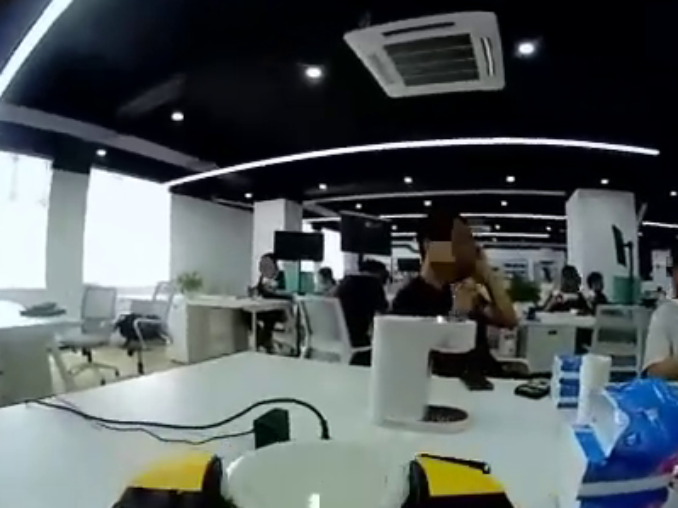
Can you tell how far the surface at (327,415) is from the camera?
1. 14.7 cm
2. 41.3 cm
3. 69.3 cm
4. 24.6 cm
3
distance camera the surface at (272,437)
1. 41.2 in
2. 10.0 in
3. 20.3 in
3
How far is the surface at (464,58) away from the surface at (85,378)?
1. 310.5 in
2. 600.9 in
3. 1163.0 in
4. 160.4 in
4
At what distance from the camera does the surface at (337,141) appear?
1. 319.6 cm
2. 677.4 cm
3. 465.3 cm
3
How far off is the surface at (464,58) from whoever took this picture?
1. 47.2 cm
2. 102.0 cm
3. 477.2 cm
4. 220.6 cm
4
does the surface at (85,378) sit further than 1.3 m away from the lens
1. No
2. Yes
2
